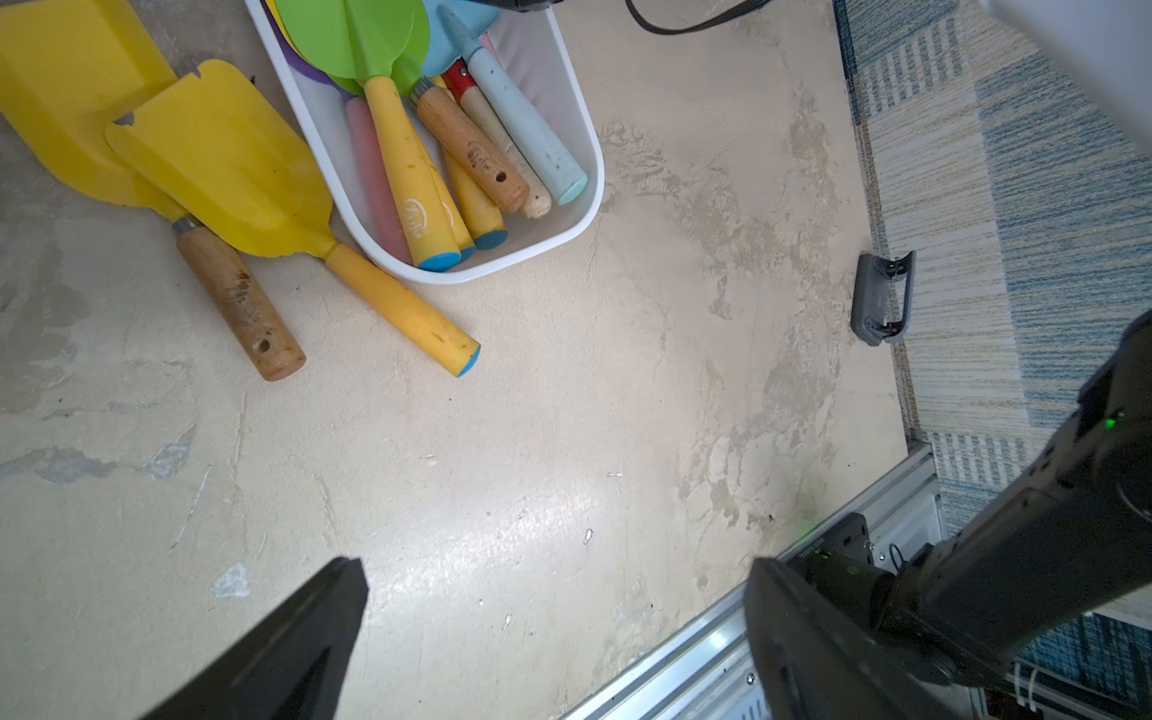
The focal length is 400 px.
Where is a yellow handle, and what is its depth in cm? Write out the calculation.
Location: (399, 306)
Edges: (332, 252), (472, 364)
Size in pixels = √((472 − 332)² + (364 − 252)²) = 179 px
Real size ≈ 10.1 cm
Depth = focal length × real size ÷ size in pixels = 400 × 10.1 ÷ 179 = 22.6 cm
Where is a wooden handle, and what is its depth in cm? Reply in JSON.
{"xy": [240, 306], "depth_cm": 20.0}
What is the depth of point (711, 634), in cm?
36.9
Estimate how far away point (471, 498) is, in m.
0.28
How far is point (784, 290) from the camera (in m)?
0.45
